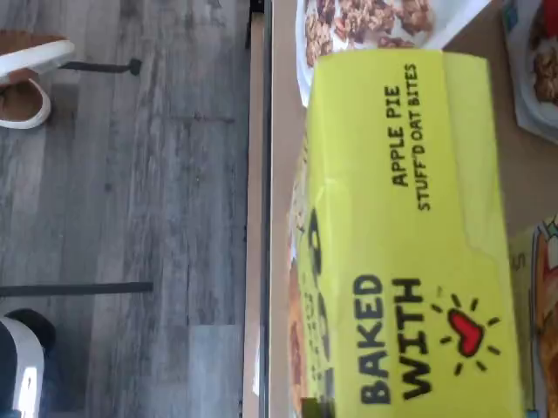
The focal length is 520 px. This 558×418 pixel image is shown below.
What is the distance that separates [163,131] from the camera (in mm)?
1077

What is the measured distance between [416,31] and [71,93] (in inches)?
40.01

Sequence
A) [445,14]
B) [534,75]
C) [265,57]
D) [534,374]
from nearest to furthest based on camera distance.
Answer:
1. [445,14]
2. [534,374]
3. [534,75]
4. [265,57]

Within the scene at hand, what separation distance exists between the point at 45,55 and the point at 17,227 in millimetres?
320

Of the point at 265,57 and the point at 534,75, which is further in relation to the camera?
the point at 265,57

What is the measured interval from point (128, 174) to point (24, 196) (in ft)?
0.637

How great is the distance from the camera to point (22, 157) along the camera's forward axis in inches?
40.61

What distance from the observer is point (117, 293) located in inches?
38.27

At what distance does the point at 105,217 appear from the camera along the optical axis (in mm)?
1012

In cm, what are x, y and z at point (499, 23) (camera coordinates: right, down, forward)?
(13.6, -12.5, 33.8)

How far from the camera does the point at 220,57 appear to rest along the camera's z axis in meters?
1.142

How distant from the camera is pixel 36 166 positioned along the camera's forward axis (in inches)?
40.47

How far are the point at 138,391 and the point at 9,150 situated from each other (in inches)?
20.86

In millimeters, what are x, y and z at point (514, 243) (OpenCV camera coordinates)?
(117, 13, 272)

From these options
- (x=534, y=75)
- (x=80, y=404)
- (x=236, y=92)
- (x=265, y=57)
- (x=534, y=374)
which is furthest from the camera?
(x=236, y=92)

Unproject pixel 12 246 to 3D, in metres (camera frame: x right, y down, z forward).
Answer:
(-0.506, 0.051, 0.979)

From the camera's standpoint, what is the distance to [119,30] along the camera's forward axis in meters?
1.138

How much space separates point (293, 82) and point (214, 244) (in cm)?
73.4

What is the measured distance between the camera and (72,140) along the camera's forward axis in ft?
3.450

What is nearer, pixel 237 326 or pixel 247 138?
pixel 237 326

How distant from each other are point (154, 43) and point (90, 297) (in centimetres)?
55.2

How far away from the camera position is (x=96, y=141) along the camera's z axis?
105.6 centimetres
